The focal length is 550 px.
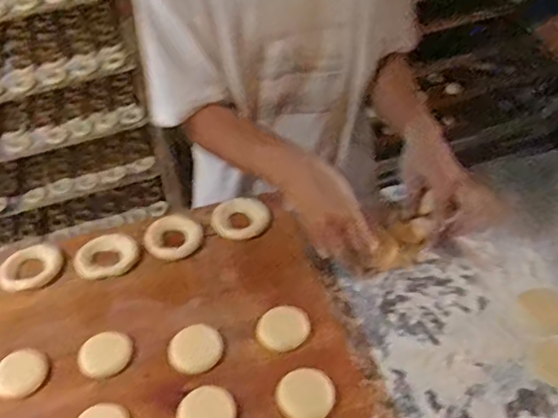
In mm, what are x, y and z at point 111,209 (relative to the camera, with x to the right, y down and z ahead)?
(-594, 2, 1913)

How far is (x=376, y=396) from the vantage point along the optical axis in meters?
0.63

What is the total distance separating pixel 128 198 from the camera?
1881 millimetres

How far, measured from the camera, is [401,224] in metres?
0.82

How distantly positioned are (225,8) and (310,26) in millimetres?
144

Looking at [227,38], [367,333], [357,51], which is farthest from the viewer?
[357,51]

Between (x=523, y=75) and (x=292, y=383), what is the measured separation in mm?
858

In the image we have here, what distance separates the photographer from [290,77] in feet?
2.80

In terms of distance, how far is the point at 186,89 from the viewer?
81.3 centimetres

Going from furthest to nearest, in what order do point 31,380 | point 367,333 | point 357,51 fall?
point 357,51, point 367,333, point 31,380

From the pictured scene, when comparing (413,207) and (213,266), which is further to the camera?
(413,207)

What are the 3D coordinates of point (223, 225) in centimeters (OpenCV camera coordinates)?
(-8.1, 2.4, 78.2)

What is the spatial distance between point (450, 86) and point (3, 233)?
1.50m

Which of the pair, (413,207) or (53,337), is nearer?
(53,337)

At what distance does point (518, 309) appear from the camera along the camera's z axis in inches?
28.41

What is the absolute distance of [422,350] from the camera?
688mm

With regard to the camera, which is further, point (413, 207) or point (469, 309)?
point (413, 207)

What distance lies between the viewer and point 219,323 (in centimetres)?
70.1

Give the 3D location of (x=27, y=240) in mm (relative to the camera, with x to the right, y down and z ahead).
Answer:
(-878, 109, 1864)

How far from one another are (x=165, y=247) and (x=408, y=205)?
1.175 ft

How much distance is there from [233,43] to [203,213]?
0.808ft

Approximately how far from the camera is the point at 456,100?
4.485 feet

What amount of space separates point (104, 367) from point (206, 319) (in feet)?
0.47
